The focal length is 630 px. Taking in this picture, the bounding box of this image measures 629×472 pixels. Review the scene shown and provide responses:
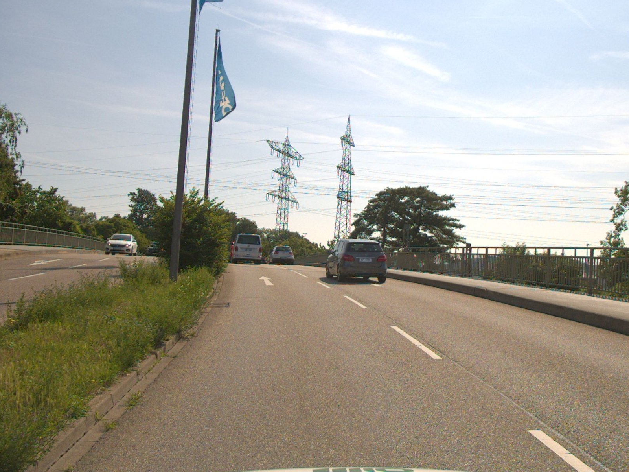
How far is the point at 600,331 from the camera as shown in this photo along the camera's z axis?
1046 centimetres

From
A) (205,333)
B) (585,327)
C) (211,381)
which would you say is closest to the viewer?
(211,381)

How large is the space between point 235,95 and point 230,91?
286mm

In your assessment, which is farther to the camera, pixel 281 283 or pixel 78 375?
pixel 281 283

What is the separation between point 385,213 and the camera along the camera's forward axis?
61788 mm

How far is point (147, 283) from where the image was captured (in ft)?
44.3

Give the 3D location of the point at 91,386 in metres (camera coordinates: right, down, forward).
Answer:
(-1.97, 1.27, 5.68)

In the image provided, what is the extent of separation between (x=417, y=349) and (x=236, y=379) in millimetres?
2948

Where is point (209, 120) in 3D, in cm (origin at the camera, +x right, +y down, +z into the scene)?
(-526, -551, 3207)

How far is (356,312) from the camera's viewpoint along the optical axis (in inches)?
524

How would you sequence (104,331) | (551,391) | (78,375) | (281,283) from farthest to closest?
(281,283)
(104,331)
(551,391)
(78,375)

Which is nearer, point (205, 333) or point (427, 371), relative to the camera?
point (427, 371)

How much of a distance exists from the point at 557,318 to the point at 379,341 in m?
4.64

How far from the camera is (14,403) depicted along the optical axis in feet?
16.9

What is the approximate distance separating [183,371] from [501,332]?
5.51 meters

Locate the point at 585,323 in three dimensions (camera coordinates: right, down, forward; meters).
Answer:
(4.89, 1.51, 11.32)

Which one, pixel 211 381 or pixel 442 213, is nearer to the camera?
pixel 211 381

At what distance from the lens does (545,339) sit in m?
9.74

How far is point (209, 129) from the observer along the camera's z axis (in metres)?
32.1

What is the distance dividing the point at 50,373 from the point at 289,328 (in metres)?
5.40

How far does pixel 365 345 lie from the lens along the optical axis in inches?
360

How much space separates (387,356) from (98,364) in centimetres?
364

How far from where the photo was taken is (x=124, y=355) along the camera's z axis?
22.5ft
